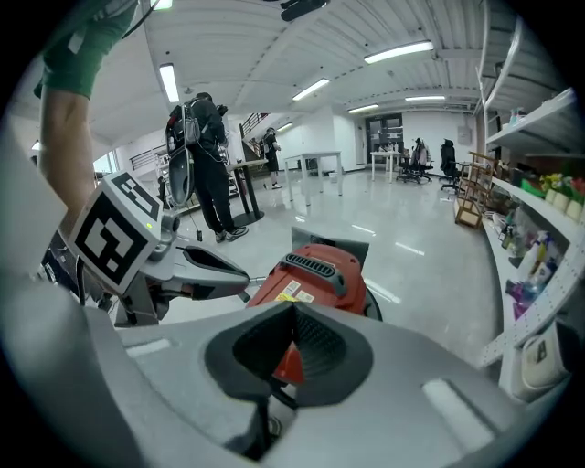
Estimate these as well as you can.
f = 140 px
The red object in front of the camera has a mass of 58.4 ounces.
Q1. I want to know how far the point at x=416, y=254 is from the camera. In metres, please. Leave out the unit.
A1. 0.80

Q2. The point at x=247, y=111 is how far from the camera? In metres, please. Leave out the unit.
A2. 3.32

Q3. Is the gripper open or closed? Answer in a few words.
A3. I can't tell for sure

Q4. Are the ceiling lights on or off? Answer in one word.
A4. On

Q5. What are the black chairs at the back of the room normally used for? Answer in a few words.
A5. Sitting on

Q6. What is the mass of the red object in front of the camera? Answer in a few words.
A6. 58.4 ounces

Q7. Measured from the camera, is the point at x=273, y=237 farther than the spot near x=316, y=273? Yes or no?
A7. Yes.

